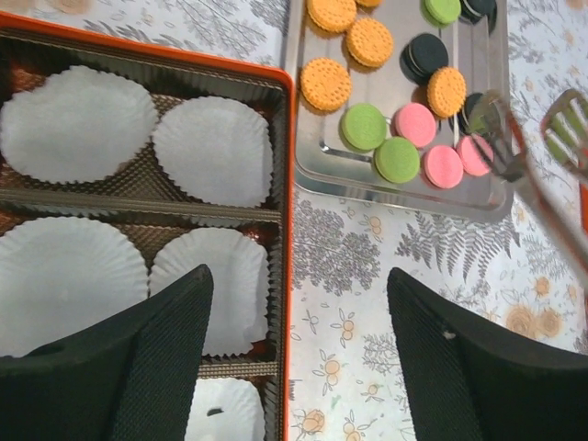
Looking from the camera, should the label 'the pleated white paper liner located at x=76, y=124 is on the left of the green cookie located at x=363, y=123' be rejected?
no

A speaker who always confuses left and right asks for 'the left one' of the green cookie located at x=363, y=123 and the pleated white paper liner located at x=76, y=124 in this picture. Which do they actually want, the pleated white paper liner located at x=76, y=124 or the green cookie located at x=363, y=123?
the green cookie

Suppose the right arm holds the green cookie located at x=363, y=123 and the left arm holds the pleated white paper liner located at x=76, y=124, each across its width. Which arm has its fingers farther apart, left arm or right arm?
left arm

